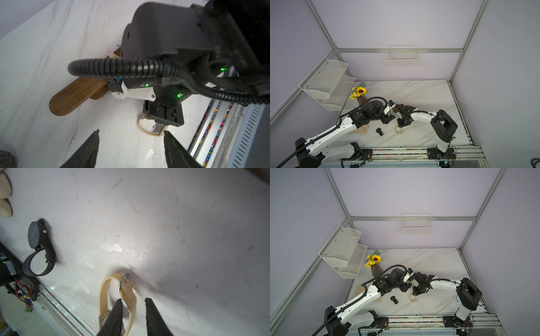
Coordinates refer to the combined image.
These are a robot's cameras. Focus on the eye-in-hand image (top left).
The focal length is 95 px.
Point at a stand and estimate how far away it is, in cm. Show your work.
Position in the image: (76, 96)
Opposite edges: (72, 82), (82, 102)
Size in the image = sqrt((82 - 72)^2 + (102 - 82)^2) = 22 px
Real size ≈ 5.0 cm
Depth = focal length * real size / size in the image = 95 * 5.0 / 22 = 21.6 cm
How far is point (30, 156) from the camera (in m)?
0.247
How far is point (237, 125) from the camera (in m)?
0.285
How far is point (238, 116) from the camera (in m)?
0.293
